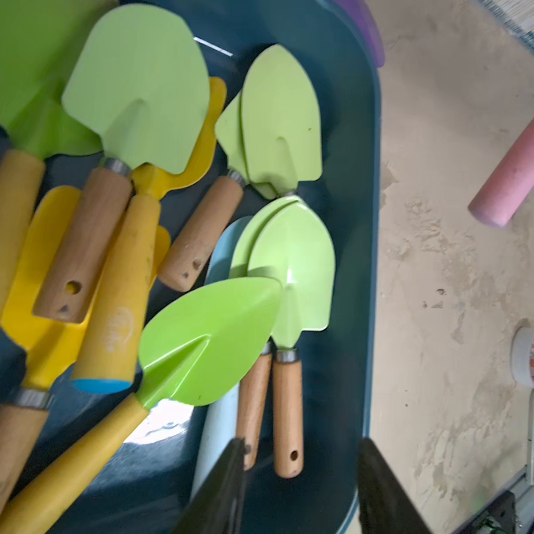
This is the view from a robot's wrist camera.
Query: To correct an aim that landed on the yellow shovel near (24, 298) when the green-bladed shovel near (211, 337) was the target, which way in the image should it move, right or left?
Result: right
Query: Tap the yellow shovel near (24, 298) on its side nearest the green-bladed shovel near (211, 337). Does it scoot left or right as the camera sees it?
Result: left
